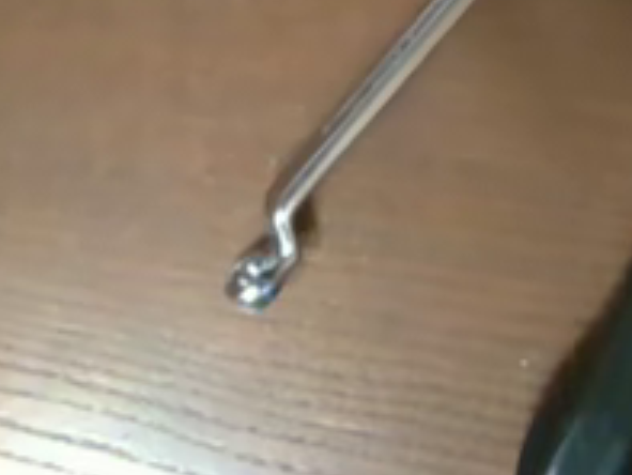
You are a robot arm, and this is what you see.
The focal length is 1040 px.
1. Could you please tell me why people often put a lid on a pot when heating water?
A lid keeps heat in, so the water boils faster.
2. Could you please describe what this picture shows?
A shiny silver wrench with a bent, rounded end lies on a brown wood-grain surface, with part of a dark object visible at the lower right edge.
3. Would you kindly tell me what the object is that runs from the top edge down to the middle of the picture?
It looks like a silver wrench with an offset end.
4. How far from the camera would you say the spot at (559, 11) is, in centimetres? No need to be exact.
27 centimeters
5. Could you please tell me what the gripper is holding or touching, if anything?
The gripper doesn't appear to be holding or touching anything in view.
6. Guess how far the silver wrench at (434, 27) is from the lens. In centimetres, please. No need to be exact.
27 centimeters
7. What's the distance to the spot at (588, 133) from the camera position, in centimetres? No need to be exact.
27 centimeters
